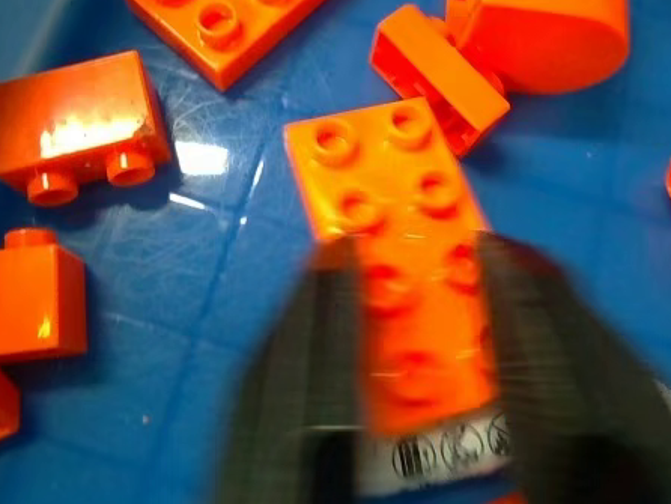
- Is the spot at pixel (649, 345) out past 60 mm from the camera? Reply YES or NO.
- YES
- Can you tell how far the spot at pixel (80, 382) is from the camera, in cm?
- about 11.3 cm
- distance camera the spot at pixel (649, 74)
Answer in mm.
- about 139 mm
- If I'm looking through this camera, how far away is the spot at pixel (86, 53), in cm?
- about 12.8 cm
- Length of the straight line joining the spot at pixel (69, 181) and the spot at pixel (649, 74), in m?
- about 0.132 m
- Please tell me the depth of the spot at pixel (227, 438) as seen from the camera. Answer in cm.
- about 6.8 cm
